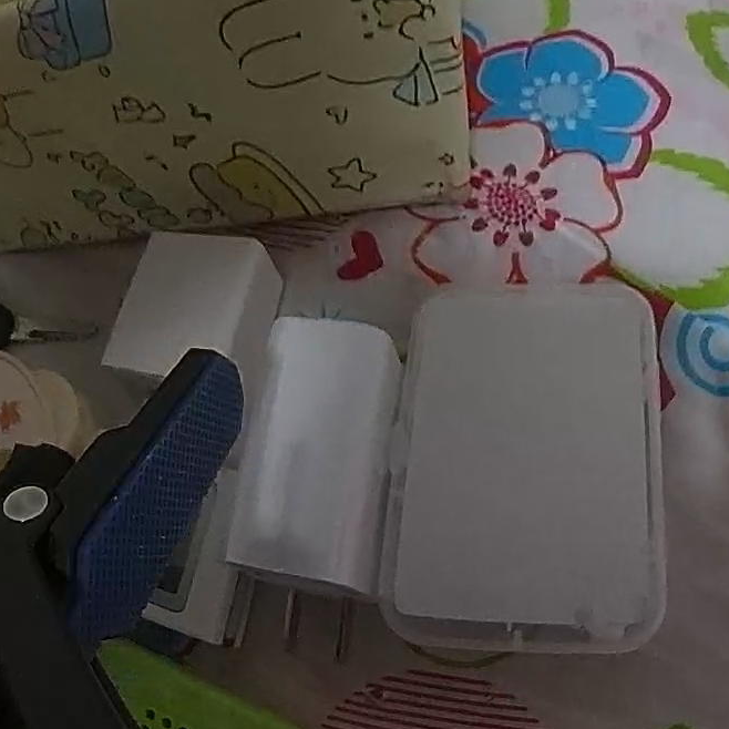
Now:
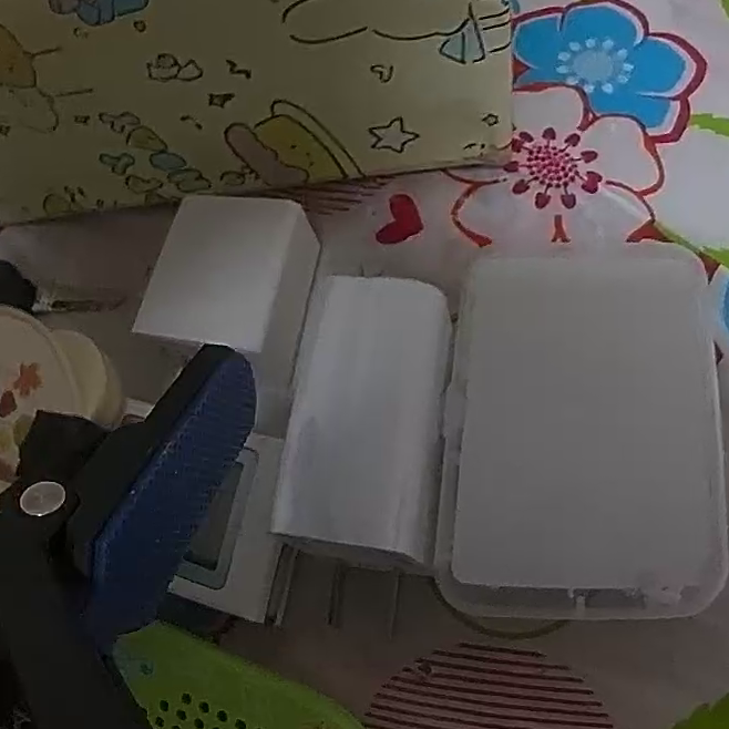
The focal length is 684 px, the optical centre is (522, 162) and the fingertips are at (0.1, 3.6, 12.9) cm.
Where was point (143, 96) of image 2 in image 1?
[110, 137]
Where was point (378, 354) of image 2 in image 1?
[326, 393]
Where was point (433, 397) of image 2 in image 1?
[380, 433]
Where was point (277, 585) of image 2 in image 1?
[235, 610]
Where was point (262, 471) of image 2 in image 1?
[220, 502]
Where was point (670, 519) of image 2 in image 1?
[610, 556]
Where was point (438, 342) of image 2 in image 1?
[385, 381]
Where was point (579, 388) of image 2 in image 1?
[522, 427]
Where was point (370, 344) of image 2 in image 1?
[318, 383]
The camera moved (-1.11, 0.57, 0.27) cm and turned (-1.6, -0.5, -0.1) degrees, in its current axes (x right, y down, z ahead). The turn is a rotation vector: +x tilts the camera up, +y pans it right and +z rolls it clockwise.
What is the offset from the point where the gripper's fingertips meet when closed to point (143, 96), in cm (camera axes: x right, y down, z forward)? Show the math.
In image 1: (110, 137)
Lens distortion: too large to triangulate
Estimated depth ≈ 16.5 cm
Right of the camera ≈ -10.3 cm
Down from the camera ≈ -1.8 cm
Offset = (right, down, depth) − fingertips = (-10.3, -1.8, 16.5) − (0.1, 3.6, 12.9) = (-10.4, -5.4, 3.6) cm
Between the fingers? no
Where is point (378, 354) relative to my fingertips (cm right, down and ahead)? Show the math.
In image 1: (326, 393)
Lens distortion: too large to triangulate
Estimated depth ≈ 13.1 cm
Right of the camera ≈ -2.9 cm
Down from the camera ≈ 3.9 cm
Offset = (right, down, depth) − fingertips = (-2.9, 3.9, 13.1) − (0.1, 3.6, 12.9) = (-3.0, 0.3, 0.2) cm
Between the fingers? maybe
